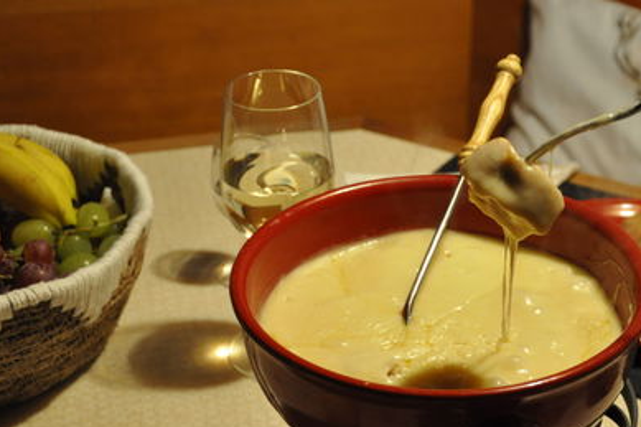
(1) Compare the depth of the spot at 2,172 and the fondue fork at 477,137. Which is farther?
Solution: spot at 2,172
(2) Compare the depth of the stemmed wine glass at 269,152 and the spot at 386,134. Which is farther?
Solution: spot at 386,134
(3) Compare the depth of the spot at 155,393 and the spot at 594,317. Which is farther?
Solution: spot at 155,393
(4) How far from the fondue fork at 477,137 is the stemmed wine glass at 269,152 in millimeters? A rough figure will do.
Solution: 216
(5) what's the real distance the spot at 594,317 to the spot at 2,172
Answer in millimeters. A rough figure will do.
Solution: 382
